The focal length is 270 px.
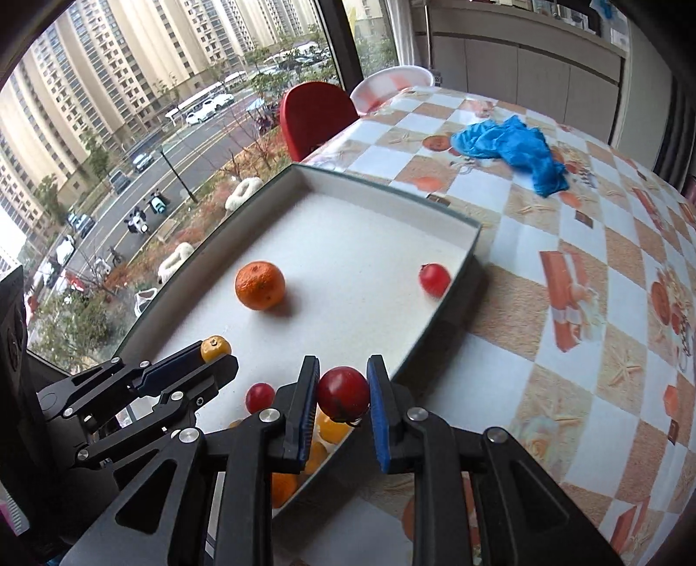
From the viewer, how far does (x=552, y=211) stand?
20.3cm

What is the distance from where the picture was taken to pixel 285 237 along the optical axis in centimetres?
25.1

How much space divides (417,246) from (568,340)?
0.483ft

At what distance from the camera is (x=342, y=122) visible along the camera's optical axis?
2.696 ft

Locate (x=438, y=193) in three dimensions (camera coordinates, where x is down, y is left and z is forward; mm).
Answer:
(-107, -100, 247)

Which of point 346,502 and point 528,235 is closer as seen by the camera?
point 346,502

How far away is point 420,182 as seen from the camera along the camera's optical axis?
0.862 ft

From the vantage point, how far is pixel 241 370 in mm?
189

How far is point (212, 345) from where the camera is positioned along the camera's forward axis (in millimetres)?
150

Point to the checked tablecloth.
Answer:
(587, 283)

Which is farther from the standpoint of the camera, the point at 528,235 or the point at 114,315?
the point at 114,315

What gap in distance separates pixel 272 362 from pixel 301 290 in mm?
62

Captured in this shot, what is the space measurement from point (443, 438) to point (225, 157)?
9.587 ft

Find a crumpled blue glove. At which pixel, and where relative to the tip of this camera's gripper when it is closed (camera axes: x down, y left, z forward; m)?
(513, 146), offset (-0.216, -0.204, 0.102)

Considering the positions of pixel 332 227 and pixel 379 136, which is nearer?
pixel 332 227

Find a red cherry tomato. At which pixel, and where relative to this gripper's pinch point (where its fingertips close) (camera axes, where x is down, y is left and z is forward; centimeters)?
(434, 279), offset (-4.9, -6.3, 4.7)

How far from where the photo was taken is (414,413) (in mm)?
77

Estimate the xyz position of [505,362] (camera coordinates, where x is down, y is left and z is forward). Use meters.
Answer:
(0.043, -0.111, 0.152)

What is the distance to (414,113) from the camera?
1.170 ft

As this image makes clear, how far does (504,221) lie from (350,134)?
0.26 m

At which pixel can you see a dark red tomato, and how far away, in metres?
[342, 393], 0.102 metres
